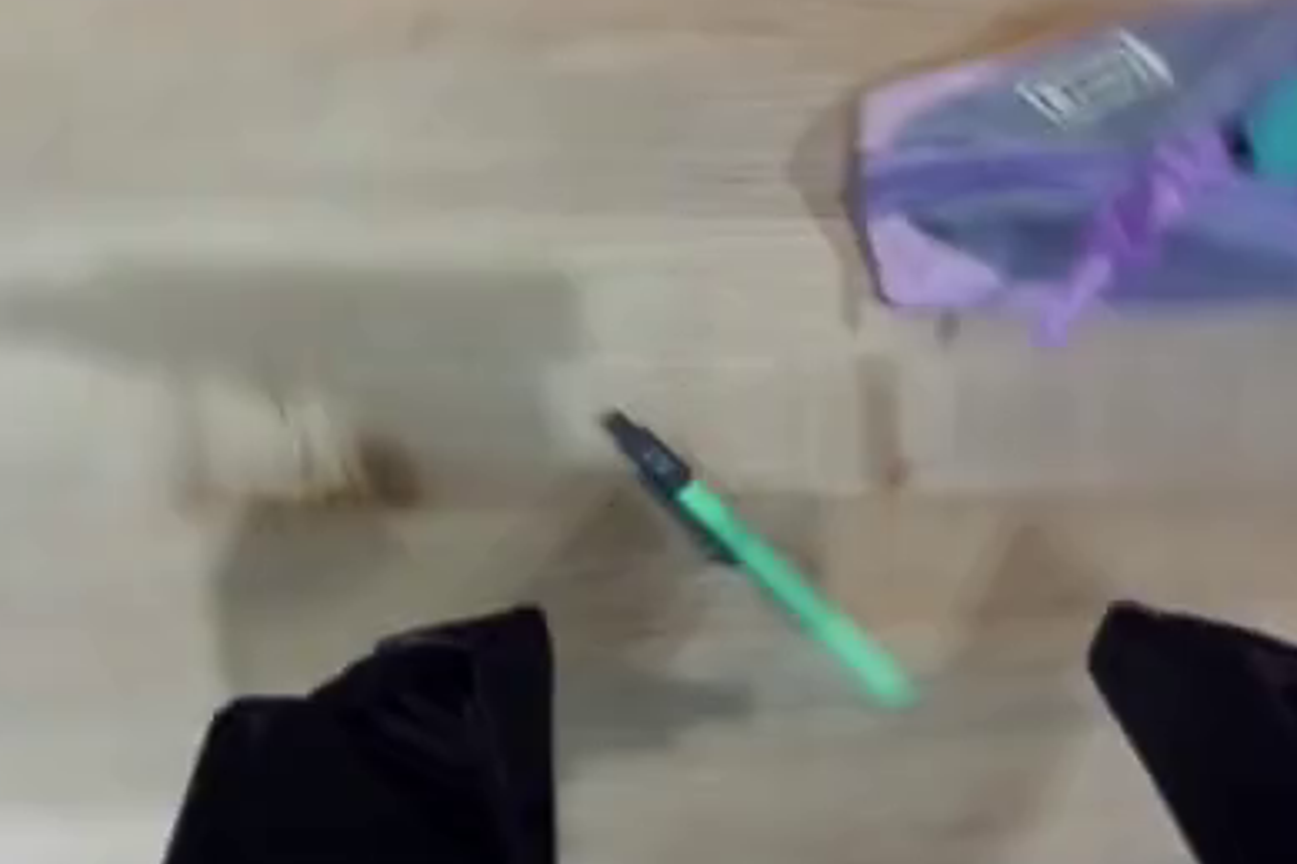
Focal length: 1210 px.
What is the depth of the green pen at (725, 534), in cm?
41.8
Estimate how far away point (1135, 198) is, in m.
0.32
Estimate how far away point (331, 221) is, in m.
0.36
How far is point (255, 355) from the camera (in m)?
0.36
